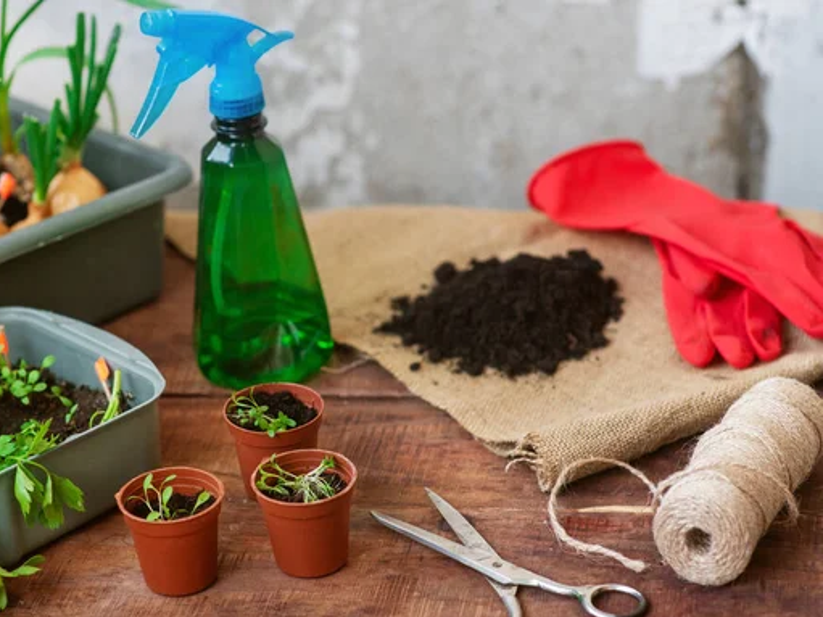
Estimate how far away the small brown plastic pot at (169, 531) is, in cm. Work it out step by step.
Opposite edges: (169, 467), (169, 596)
Actual size: about 6.7 cm
Apparent size = 596 - 467 = 129 px
Focal length: about 2080 px
Depth = focal length * actual size / apparent size = 2080 * 6.7 / 129 = 108.0 cm
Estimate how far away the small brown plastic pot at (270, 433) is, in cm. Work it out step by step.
Opposite edges: (254, 386), (254, 497)
Actual size: about 6.1 cm
Apparent size = 497 - 386 = 111 px
Depth = focal length * actual size / apparent size = 2080 * 6.1 / 111 = 114.3 cm
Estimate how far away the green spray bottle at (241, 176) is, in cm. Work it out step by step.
Opposite edges: (201, 11), (253, 385)
Actual size: about 22.9 cm
Apparent size = sqrt((253 - 201)^2 + (385 - 11)^2) = 378 px
Depth = focal length * actual size / apparent size = 2080 * 22.9 / 378 = 126.0 cm
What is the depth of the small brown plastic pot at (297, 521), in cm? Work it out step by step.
Opposite edges: (303, 449), (304, 578)
Actual size: about 6.7 cm
Apparent size = sqrt((304 - 303)^2 + (578 - 449)^2) = 129 px
Depth = focal length * actual size / apparent size = 2080 * 6.7 / 129 = 108.0 cm
